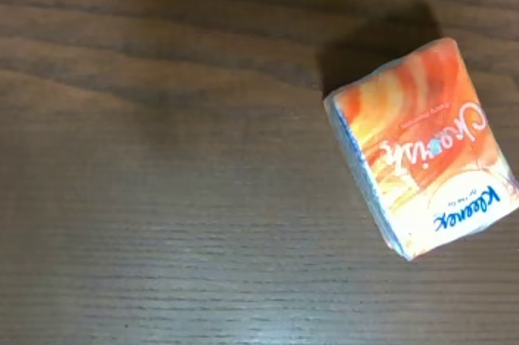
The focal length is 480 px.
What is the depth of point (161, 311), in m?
0.219
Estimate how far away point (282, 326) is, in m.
0.221
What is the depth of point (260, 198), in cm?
21.3
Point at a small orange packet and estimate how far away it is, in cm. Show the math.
Location: (432, 173)
Edges: (385, 65), (461, 236)
Apparent size = √((461 - 385)² + (236 - 65)²) = 187 px
True size ≈ 7.2 cm
Depth = focal length × true size / apparent size = 480 × 7.2 / 187 = 18.5 cm
